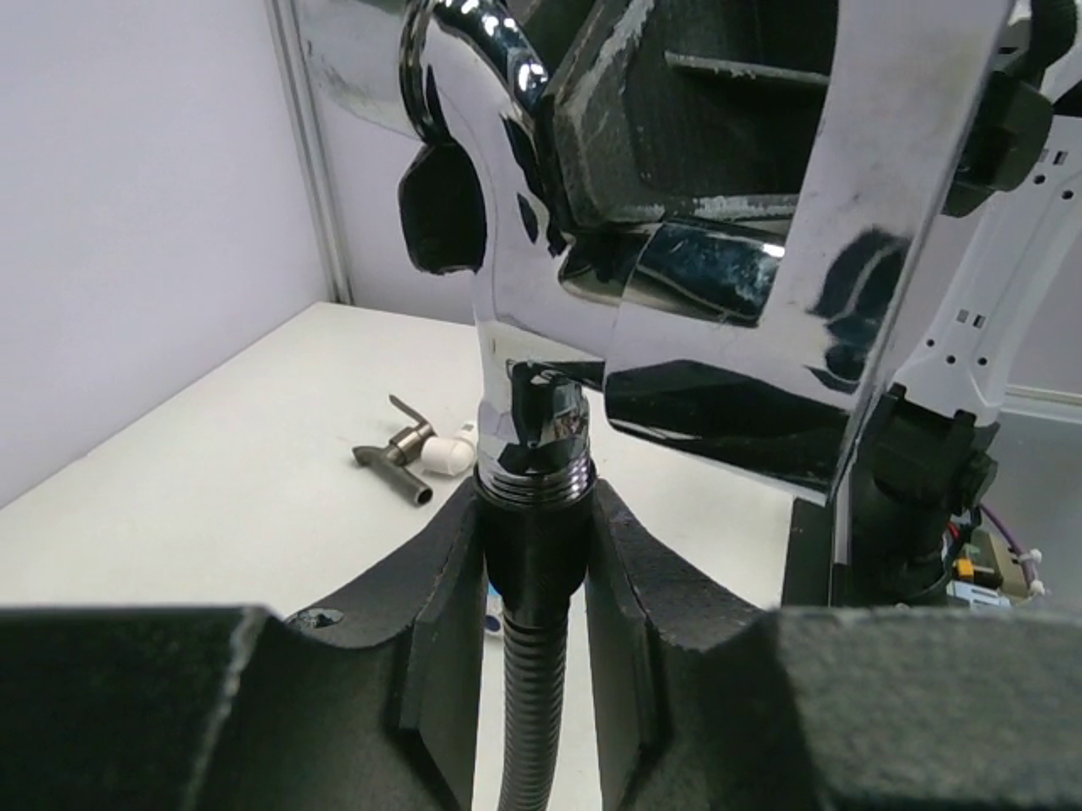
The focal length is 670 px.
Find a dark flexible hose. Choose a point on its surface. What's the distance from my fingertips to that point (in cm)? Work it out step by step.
Where the fingertips would meet: pixel (537, 492), depth: about 14.9 cm
Dark flexible hose: pixel (535, 651), depth: about 13.7 cm
Ahead = object depth - fingertip depth = 13.7 - 14.9 = -1.2 cm
Right of the fingertips: about 0.0 cm
Down from the fingertips: about 3.2 cm
Total distance = sqrt(ahead^2 + right^2 + down^2) = sqrt((-1.2)^2 + 0.0^2 + 3.2^2) = 3.4 cm
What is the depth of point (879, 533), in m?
0.525
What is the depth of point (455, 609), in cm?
8.7
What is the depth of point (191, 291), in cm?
78.4
